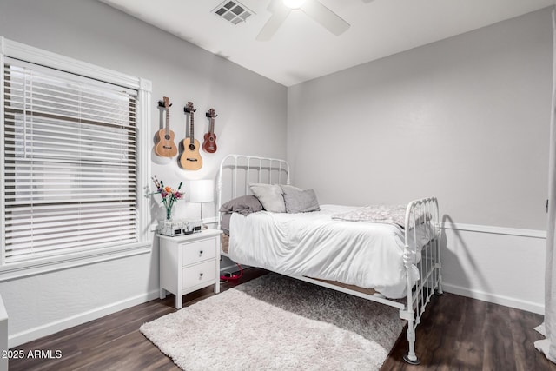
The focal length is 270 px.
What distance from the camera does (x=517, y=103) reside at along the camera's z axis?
2.52 metres

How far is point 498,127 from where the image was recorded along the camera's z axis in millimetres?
2600

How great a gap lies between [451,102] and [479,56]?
0.48 m

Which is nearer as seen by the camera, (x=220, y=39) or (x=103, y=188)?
(x=103, y=188)

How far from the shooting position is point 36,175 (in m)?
2.00

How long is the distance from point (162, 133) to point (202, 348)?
190 cm

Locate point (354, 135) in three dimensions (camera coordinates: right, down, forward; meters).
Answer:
(1.00, -0.64, 3.56)

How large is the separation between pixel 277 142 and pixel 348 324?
106 inches

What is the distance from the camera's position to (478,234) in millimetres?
2701

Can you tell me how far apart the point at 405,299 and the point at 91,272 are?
7.99ft

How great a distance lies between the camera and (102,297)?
2.30m

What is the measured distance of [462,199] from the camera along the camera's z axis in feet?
9.13

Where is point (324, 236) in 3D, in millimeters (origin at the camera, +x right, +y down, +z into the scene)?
(368, 406, 2176)

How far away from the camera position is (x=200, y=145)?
3.07 m

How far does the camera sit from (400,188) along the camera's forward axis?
319 centimetres

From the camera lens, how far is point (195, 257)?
2.58m

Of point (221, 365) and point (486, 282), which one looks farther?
point (486, 282)

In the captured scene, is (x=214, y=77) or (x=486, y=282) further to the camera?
(x=214, y=77)

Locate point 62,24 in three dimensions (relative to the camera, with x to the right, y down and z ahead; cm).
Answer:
(-164, -123, 210)

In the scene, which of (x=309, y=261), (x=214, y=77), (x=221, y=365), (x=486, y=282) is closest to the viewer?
(x=221, y=365)

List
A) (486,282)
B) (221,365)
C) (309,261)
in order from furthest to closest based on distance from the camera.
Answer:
(486,282) > (309,261) > (221,365)

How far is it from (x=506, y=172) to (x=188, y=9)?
323cm

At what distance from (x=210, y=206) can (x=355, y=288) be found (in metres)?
1.86
